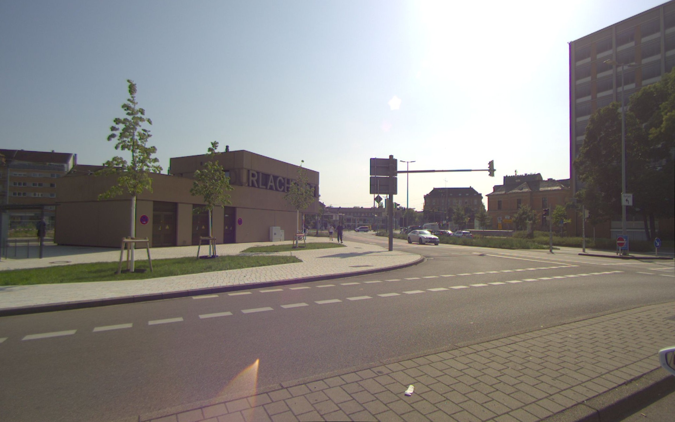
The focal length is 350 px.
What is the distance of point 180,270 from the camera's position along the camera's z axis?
1067 cm

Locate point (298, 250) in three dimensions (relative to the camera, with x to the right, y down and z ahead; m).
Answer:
(-2.42, 2.04, 20.09)

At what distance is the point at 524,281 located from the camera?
344 inches

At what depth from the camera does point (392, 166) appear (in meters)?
23.8

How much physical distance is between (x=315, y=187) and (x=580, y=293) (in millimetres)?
33978

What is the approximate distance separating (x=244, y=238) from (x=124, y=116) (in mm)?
19201

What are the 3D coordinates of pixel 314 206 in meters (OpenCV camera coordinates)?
(-2.98, -0.80, 39.96)

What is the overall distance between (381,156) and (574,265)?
13.5 metres

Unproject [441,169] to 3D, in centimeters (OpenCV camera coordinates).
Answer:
(715, -302, 2457)

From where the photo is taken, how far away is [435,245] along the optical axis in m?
25.4

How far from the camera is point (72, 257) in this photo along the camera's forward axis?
52.5ft

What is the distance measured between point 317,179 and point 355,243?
1600 centimetres

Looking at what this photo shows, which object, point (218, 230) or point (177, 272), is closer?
point (177, 272)

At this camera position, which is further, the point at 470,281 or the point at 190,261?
the point at 190,261

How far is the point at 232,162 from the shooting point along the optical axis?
29296mm

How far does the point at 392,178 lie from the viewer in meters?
23.8

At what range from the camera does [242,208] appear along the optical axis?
29.0 metres

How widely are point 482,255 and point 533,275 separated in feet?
24.4

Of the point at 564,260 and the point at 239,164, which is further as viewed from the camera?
the point at 239,164

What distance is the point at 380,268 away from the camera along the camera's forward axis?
12.0 meters

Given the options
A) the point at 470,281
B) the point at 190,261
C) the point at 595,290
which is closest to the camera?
the point at 595,290

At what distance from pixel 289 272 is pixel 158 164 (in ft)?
18.6

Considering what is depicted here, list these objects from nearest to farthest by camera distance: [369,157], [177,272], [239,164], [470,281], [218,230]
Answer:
[470,281], [177,272], [369,157], [218,230], [239,164]
